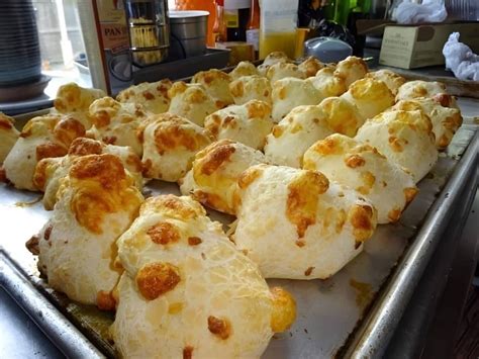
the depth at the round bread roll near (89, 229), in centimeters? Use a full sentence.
From the lens, the round bread roll near (89, 229) is about 27.4 cm away.
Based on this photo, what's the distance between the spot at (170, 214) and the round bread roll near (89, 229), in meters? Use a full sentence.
The direct distance between the spot at (170, 214) and the round bread roll near (89, 229) works out to 0.044 m.
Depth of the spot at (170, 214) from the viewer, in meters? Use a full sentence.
In camera coordinates, the spot at (170, 214) has a depth of 0.250 m.
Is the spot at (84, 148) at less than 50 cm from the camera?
Yes.
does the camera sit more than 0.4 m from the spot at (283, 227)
No.
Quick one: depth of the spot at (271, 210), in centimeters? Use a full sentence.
The spot at (271, 210) is at a depth of 28.5 cm.
